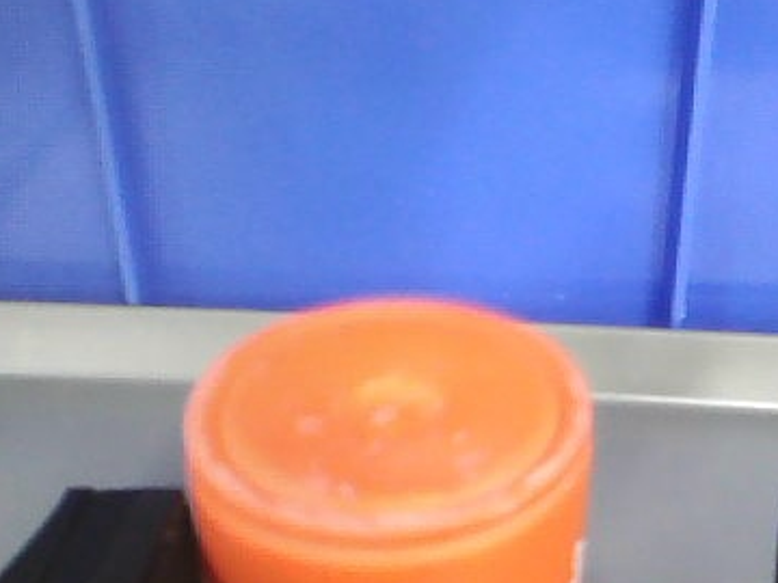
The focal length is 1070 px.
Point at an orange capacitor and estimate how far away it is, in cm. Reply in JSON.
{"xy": [387, 450], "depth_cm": 10.9}
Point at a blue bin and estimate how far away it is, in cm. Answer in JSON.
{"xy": [638, 52], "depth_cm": 24.6}
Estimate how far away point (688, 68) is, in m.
0.247
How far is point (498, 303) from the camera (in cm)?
27.8
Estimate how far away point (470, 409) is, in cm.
11.5
